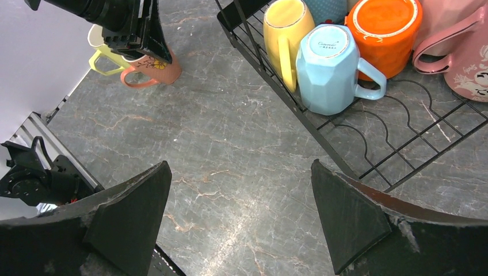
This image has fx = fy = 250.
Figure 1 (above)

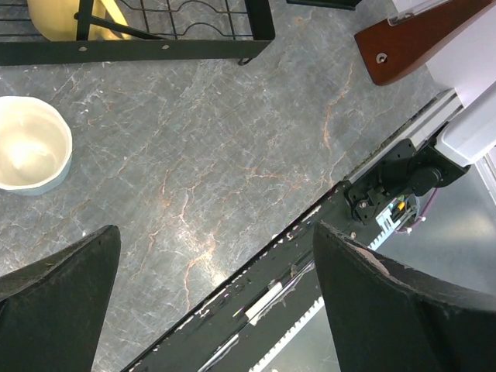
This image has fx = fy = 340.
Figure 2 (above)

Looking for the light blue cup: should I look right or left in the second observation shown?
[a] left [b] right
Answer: a
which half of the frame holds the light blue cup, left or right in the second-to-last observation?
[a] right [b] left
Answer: a
